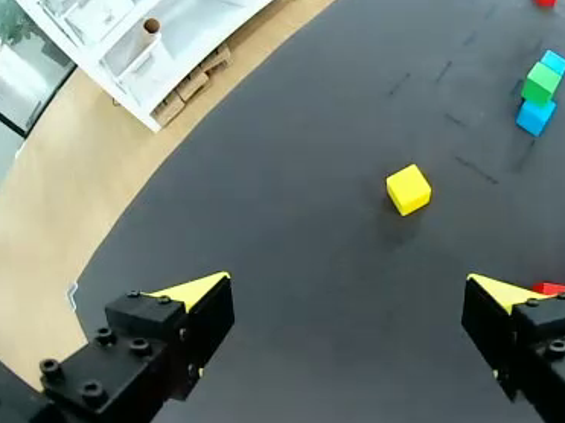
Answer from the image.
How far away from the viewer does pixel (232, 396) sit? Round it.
29 centimeters
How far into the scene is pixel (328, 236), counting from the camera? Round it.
31 centimeters
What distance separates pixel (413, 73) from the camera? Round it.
32 centimeters
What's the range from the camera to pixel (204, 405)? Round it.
30 centimeters
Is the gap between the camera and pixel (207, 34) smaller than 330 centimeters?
yes
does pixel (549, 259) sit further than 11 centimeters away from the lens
yes
